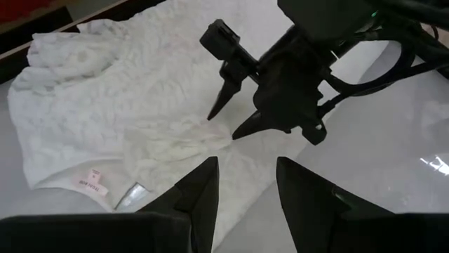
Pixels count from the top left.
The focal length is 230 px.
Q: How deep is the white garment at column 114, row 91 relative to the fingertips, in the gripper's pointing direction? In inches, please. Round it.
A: 9 inches
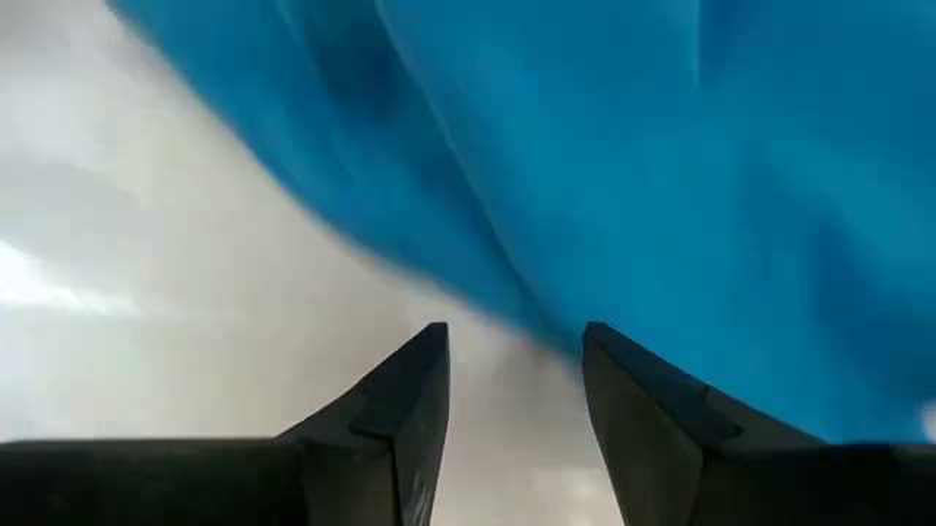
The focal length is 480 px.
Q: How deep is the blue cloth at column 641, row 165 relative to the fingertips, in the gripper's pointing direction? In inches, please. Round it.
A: 2 inches
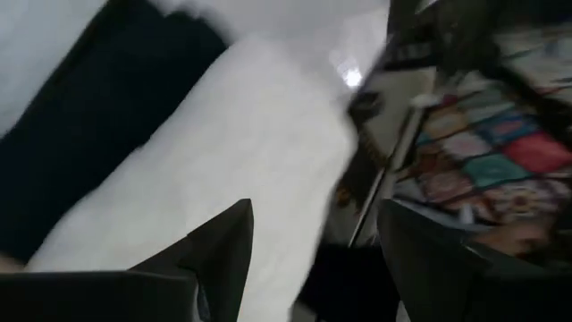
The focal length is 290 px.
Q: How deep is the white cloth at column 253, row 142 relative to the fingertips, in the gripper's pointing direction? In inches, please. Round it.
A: 6 inches
